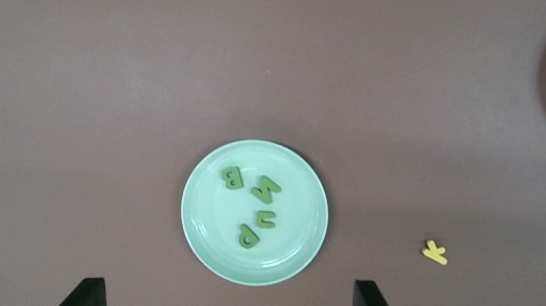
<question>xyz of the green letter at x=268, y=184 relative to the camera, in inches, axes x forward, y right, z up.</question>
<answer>(22.8, 0.7, -2.1)</answer>
